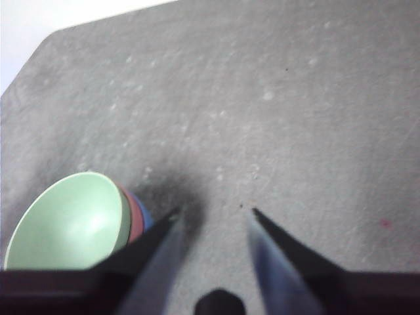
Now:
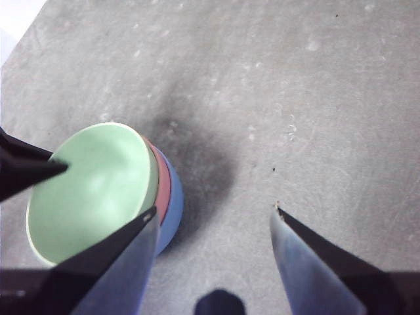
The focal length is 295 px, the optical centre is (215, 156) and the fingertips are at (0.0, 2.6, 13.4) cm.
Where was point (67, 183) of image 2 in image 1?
[46, 233]
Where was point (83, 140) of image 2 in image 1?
[60, 191]
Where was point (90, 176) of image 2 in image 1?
[68, 225]
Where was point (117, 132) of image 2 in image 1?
[91, 180]
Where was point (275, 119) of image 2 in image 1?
[239, 160]
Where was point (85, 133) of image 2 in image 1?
[62, 184]
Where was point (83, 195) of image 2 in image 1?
[62, 243]
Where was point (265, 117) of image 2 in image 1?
[231, 159]
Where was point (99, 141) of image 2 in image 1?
[75, 190]
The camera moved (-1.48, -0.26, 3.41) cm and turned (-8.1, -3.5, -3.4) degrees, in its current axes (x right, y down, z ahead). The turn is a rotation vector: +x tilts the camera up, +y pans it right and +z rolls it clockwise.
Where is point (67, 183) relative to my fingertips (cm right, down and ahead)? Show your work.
In image 1: (46, 233)
Lens distortion: small
Without the rotation = (46, 233) rotated by (8.1, 3.5, 3.4) degrees = (70, 179)
Parallax in y = 179 - 183 = -4 px, too small to triangulate
Estimated depth ~ 32.3 cm
Right of the camera ~ -16.0 cm
Down from the camera ~ 2.9 cm
From the fingertips = (right, down, depth) - fingertips = (-16.0, 2.9, 32.3) - (0.0, 2.6, 13.4) = (-16.0, 0.3, 18.9) cm
Is that point where the fingertips would close? no
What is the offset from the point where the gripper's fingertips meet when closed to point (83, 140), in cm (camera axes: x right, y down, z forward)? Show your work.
In image 1: (60, 191)
Lens distortion: small
Without the rotation = (60, 191) rotated by (8.1, 3.5, 3.4) degrees = (82, 140)
Parallax in x = 82 - 83 = -1 px, too small to triangulate
Estimated depth ~ 31.9 cm
Right of the camera ~ -14.1 cm
Down from the camera ~ -1.7 cm
From the fingertips = (right, down, depth) - fingertips = (-14.1, -1.7, 31.9) - (0.0, 2.6, 13.4) = (-14.1, -4.3, 18.5) cm
Is that point where the fingertips would close? no
